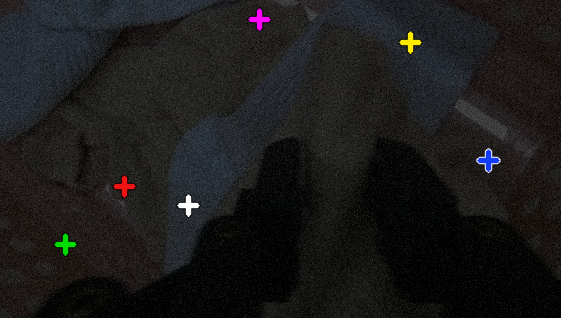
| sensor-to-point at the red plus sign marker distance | 16.2 cm |
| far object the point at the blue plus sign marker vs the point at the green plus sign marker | The point at the green plus sign marker |
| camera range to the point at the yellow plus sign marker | 15.5 cm |
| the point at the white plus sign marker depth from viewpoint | 15.0 cm |
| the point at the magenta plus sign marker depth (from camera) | 16.6 cm |
